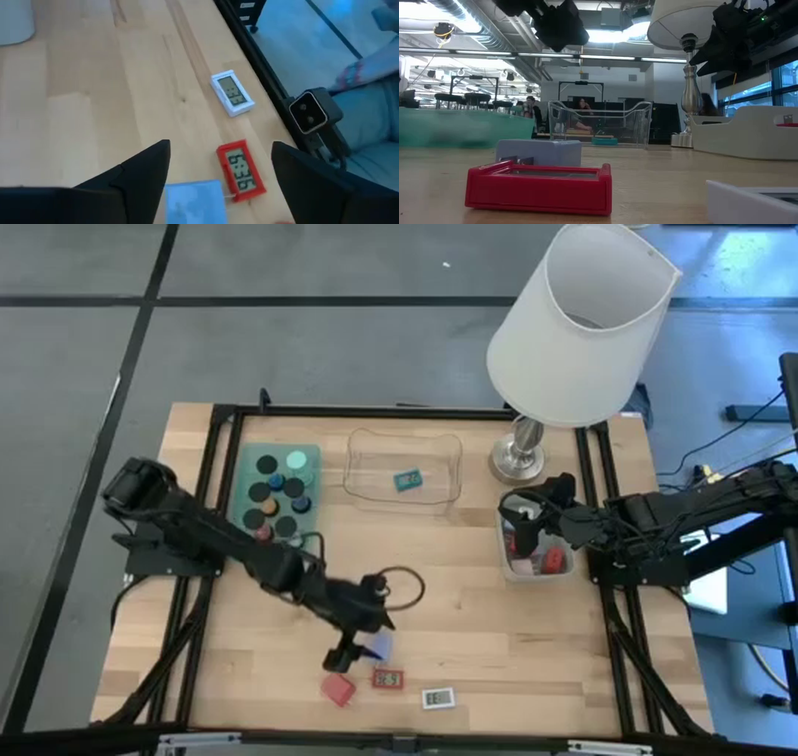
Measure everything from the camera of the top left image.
Judging by the image, how wide do you think the red labelled rectangle at [240, 169] is? Tell me briefly.
Maybe 1.4 inches.
which of the pale blue block at [194, 200] and the red labelled rectangle at [240, 169] does the camera see from farther away
Answer in a sentence.
The red labelled rectangle is further.
Along its longest axis, how long is the red labelled rectangle at [240, 169]? Tell me briefly.
Around 2.4 inches, longest side.
Could you estimate how far the white labelled rectangle at [232, 93] is from the camera? Tell me briefly.
About 10.7 inches from the camera.
